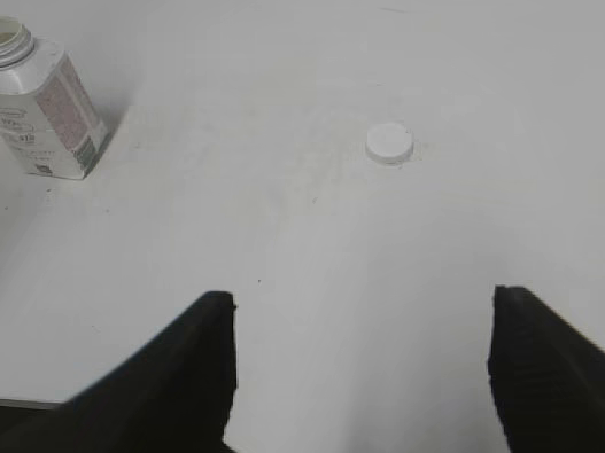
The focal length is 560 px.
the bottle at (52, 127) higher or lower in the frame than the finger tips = higher
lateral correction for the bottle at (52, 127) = left
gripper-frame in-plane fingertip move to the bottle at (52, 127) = 22.0 centimeters to the left, then 4.1 centimeters down
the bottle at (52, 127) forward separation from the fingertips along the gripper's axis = 30.7 centimeters
